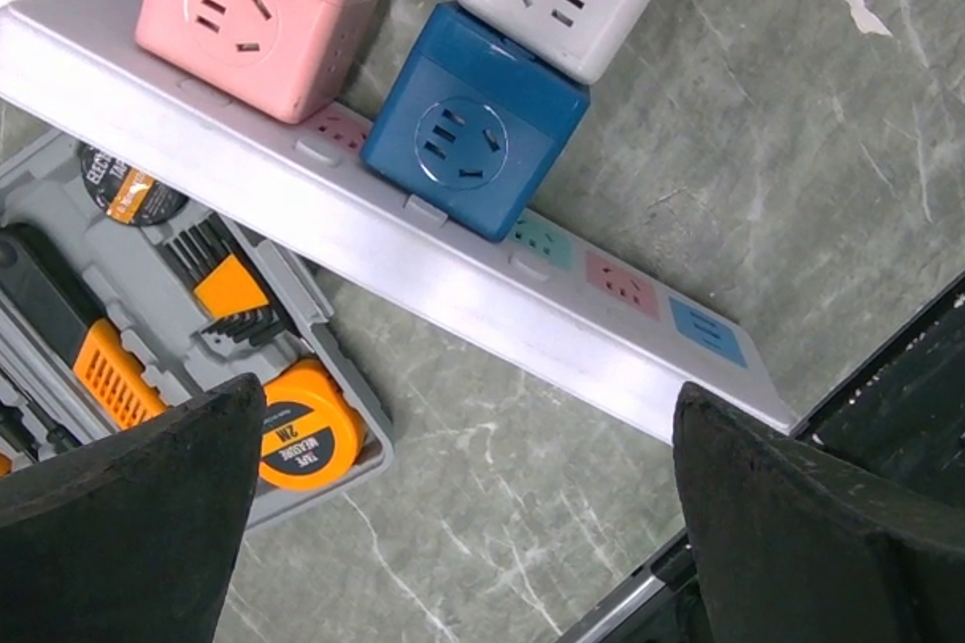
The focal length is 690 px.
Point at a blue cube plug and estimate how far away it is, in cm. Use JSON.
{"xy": [481, 113], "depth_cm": 22.7}
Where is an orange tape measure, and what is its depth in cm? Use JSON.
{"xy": [313, 423], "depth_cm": 31.9}
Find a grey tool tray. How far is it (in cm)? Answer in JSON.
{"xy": [34, 192], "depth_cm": 30.6}
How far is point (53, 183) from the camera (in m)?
0.301
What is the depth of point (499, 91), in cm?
22.4
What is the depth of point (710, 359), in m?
0.263
